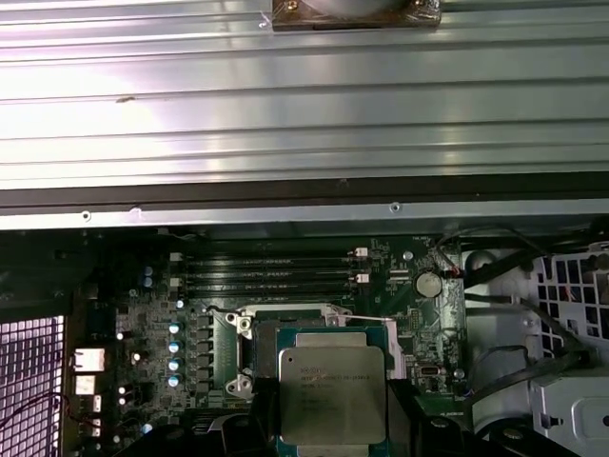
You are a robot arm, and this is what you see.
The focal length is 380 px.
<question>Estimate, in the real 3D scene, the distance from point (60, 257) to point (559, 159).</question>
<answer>approx 0.396 metres</answer>
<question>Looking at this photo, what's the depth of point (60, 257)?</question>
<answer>Estimated at 0.233 metres.</answer>
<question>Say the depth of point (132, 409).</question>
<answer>Looks like 0.298 metres.</answer>
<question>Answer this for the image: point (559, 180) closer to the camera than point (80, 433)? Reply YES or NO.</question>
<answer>YES</answer>
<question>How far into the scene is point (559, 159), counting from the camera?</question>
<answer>That's 0.327 metres.</answer>
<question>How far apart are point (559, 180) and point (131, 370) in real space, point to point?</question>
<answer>Best guess: 0.318 metres.</answer>
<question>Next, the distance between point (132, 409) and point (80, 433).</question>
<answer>Just about 0.039 metres.</answer>
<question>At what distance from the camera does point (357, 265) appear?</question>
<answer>Maybe 0.304 metres.</answer>
